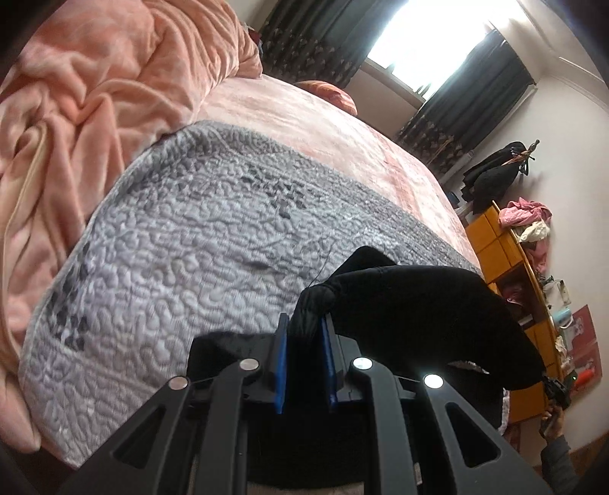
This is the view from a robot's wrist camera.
[request] How far does the camera sit from pixel (173, 158)? In metres, please. Tell me briefly.
[reply] Along the camera's viewing axis, pixel (173, 158) is 0.345 meters out.
[request] Is pixel (289, 270) further away from the camera than the grey quilted bedspread at (183, 259)? Reply YES or NO.
[reply] YES
[request] Say how far pixel (289, 270) is from pixel (452, 138). In metres, please. Tell me briefly.
[reply] The direct distance between pixel (289, 270) and pixel (452, 138) works out to 3.612 meters.
[request] Which of pixel (429, 332) and pixel (452, 138) is at the front, depth-wise? Tell me briefly.
[reply] Between pixel (429, 332) and pixel (452, 138), the one closer to the camera is pixel (429, 332).
[request] Range to pixel (432, 260)? In metres, please. Tell me briefly.
[reply] Pixel (432, 260) has a depth from the camera of 0.651 meters.
[request] Compute the depth of pixel (246, 278) in camera coordinates. In metres, please. Tell me briefly.
[reply] Pixel (246, 278) has a depth from the camera of 0.324 meters.
[request] Estimate depth: pixel (280, 201). In metres, please. Tell me briefly.
[reply] Looking through the camera, pixel (280, 201) is about 0.445 meters away.
[request] How far off is pixel (432, 260) from the grey quilted bedspread at (183, 259)? In metres, please. Tell me briefly.
[reply] The grey quilted bedspread at (183, 259) and pixel (432, 260) sit about 0.671 meters from each other.
